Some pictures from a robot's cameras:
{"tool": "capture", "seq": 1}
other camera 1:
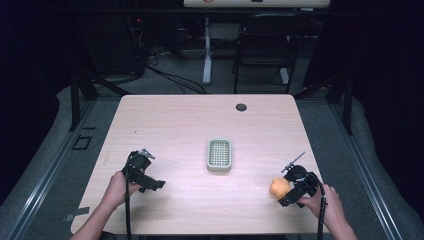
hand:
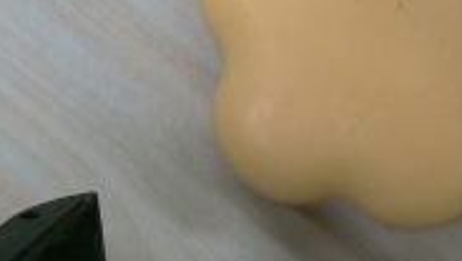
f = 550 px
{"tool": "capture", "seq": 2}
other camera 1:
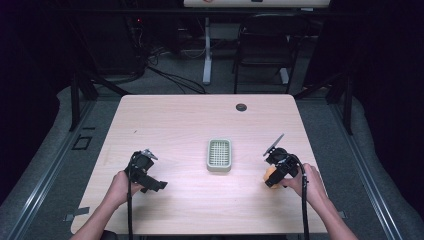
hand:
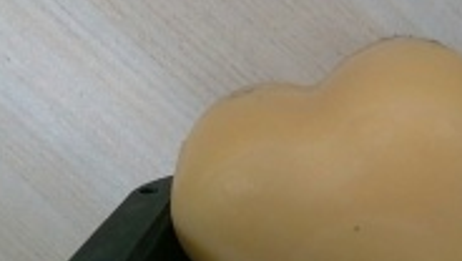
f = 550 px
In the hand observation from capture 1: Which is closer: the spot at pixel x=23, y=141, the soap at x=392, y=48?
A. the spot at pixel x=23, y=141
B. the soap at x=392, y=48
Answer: B.
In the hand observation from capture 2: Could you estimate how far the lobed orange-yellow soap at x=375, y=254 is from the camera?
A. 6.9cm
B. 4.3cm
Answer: A.
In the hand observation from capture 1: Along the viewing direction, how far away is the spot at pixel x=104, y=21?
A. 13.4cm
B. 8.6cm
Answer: A.
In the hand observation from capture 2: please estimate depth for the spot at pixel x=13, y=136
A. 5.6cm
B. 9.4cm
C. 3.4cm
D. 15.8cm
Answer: D.
